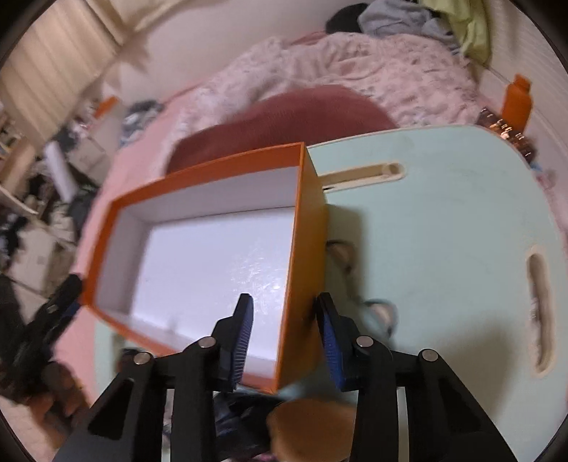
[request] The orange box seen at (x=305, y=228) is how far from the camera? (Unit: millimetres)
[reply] 118mm.
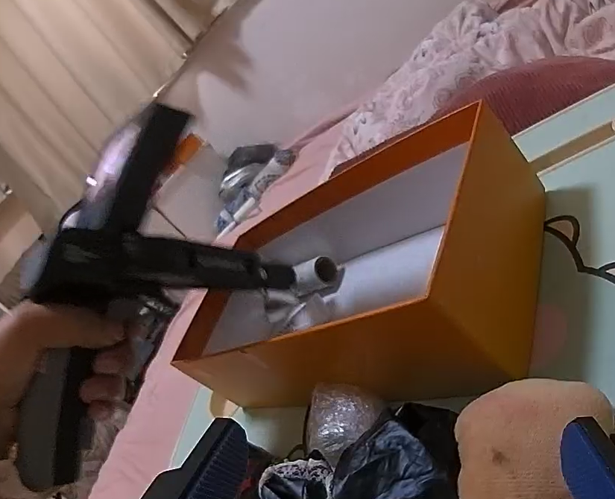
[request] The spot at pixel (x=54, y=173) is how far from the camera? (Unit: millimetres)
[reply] 1982mm.
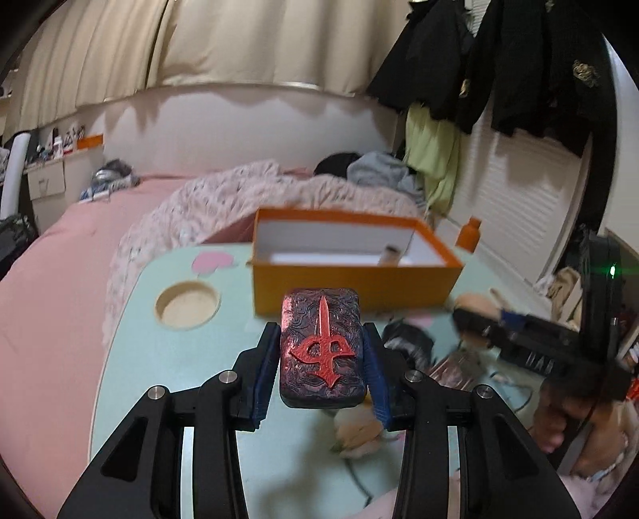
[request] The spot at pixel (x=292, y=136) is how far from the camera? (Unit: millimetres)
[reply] 1253mm.
